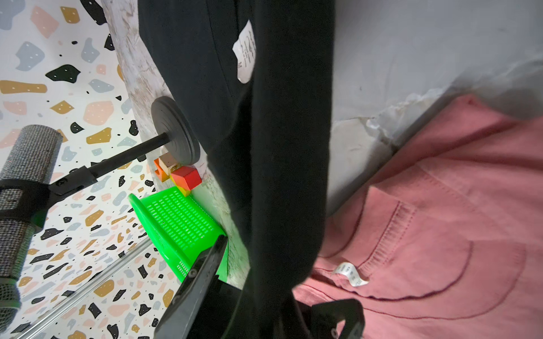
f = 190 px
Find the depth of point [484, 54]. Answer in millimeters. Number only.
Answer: 85
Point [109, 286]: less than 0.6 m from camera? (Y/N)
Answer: N
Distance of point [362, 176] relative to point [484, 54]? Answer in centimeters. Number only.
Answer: 8.7
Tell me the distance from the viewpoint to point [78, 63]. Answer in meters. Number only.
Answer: 0.336
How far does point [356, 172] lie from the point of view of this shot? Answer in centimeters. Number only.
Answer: 15.2
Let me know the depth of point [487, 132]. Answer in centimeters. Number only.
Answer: 8.6
